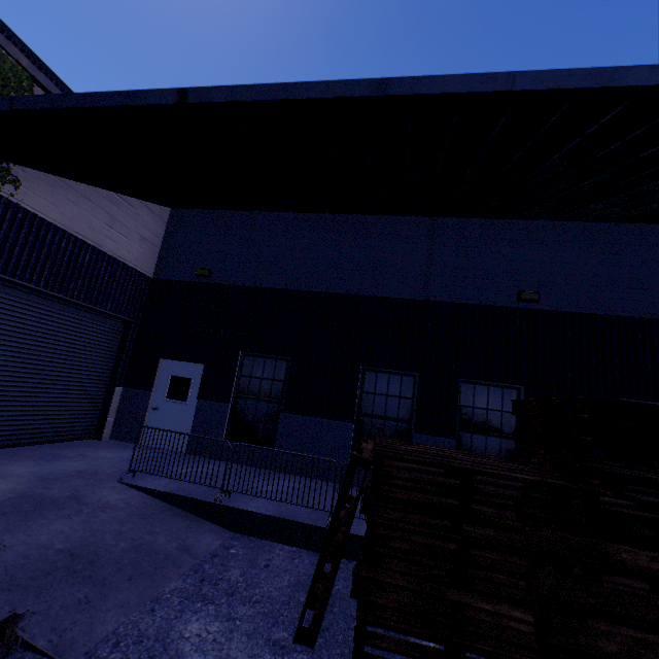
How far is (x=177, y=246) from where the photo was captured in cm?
1073

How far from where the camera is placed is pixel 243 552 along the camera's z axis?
494 cm

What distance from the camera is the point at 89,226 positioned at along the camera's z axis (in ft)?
27.3

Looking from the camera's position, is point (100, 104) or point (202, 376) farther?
point (202, 376)

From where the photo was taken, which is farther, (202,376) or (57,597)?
(202,376)

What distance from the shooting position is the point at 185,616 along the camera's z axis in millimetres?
3439

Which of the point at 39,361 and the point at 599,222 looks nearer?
the point at 39,361

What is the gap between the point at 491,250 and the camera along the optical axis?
352 inches

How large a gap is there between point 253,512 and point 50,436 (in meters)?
6.13

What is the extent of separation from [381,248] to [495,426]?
5564 mm

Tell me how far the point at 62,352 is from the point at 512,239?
39.3 ft

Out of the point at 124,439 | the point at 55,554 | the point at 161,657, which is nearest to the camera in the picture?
the point at 161,657

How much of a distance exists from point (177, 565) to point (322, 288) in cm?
698

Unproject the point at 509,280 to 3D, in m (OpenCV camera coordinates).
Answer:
(4.74, -1.29, 8.69)

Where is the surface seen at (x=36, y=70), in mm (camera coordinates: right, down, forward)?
(-5970, -5277, 6715)

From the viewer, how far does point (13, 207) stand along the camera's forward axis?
264 inches

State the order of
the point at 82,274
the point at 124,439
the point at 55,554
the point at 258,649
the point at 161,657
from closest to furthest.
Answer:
the point at 161,657, the point at 258,649, the point at 55,554, the point at 82,274, the point at 124,439

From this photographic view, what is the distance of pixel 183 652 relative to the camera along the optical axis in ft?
9.79

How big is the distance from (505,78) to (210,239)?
929 cm

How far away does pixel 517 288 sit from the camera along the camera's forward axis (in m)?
8.60

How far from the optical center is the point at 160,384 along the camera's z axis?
386 inches

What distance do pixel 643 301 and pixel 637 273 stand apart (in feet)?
2.38

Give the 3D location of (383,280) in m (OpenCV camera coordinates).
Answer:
(1.52, -1.38, 9.27)
